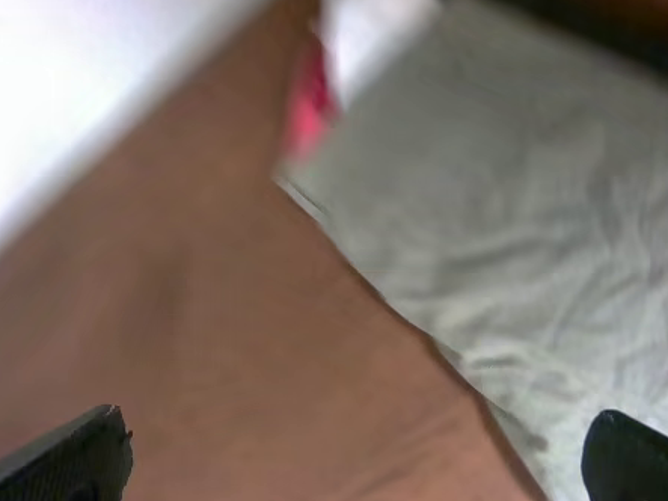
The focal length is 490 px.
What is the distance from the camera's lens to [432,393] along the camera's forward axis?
369mm

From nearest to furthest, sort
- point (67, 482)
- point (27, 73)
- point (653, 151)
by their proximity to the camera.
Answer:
point (67, 482) → point (653, 151) → point (27, 73)

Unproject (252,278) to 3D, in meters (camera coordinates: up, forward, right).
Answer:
(-0.024, 0.425, -0.069)

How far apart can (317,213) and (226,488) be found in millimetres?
232

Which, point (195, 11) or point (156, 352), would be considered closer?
point (156, 352)

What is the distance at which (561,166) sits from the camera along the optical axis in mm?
357

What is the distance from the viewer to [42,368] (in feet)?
1.49

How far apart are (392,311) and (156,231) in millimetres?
231

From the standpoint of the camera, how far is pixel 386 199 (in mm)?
394

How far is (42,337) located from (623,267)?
49.1cm

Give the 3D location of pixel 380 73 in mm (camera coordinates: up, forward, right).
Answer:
(150, 412, 40)

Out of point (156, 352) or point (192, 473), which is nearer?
point (192, 473)

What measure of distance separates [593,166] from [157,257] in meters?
0.37

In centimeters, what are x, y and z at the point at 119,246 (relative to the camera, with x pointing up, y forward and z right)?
(0.3, 46.4, -19.9)

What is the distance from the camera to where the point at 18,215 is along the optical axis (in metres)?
0.50

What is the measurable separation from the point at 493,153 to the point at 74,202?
0.39 m

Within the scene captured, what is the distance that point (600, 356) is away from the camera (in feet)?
1.05

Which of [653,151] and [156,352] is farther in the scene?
[156,352]

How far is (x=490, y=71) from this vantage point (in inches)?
15.51

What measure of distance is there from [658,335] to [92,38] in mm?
499

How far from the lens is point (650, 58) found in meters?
0.36

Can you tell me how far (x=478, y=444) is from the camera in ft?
1.16

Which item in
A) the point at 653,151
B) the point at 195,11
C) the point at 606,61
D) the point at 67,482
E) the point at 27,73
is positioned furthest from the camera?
the point at 195,11
